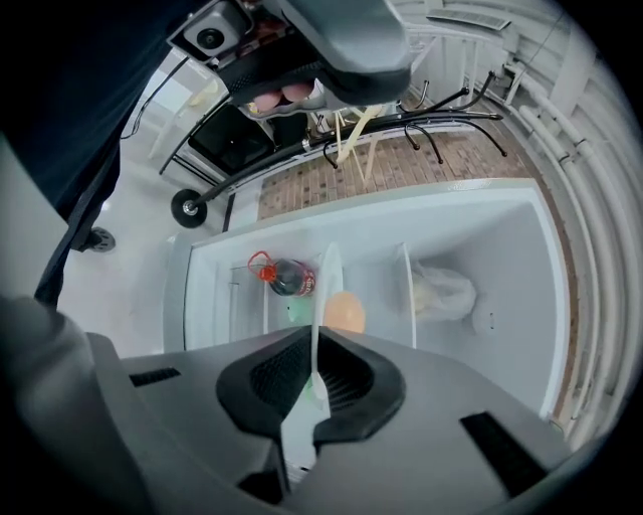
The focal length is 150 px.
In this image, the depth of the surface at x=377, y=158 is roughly 85.4 cm.
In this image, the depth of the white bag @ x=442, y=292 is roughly 33.5 cm.
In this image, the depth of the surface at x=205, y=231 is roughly 107.9 cm.
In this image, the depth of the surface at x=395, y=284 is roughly 55.5 cm.
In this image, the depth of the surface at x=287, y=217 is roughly 25.4 cm.
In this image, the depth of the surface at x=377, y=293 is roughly 57.5 cm.
